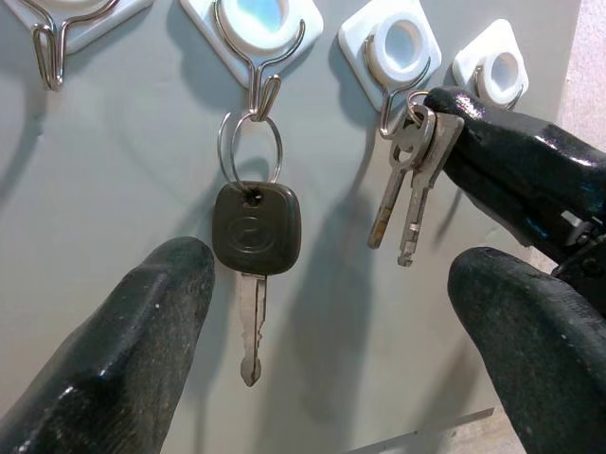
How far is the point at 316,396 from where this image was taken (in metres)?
0.177

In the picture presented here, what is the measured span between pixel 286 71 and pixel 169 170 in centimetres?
5.9

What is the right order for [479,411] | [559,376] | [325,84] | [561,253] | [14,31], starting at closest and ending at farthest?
[559,376] < [14,31] < [561,253] < [325,84] < [479,411]

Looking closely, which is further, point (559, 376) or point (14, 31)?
point (14, 31)

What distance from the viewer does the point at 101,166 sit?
121 mm

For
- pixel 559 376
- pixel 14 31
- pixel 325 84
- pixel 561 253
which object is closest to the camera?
pixel 559 376

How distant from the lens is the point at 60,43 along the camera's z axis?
0.360 feet

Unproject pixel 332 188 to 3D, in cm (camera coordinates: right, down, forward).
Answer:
(1.1, -1.7, 16.5)

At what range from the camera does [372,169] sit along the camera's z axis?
0.174 meters

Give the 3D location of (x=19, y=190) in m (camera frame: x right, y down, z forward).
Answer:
(-0.086, -0.011, 0.113)

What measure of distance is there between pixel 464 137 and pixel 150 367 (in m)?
0.124

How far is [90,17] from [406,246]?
0.419ft

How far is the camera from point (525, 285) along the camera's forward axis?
0.247ft

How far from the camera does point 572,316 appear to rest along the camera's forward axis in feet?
0.215

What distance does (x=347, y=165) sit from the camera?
16.6cm

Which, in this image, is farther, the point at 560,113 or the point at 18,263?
the point at 560,113

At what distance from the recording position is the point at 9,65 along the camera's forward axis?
0.347 feet

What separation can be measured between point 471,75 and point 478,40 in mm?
17

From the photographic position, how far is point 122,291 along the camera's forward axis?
0.069 metres

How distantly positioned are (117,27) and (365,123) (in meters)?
0.099

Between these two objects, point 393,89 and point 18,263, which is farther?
point 393,89

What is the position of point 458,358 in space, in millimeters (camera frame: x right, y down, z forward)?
(85, 73, 216)

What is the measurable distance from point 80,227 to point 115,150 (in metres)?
0.027
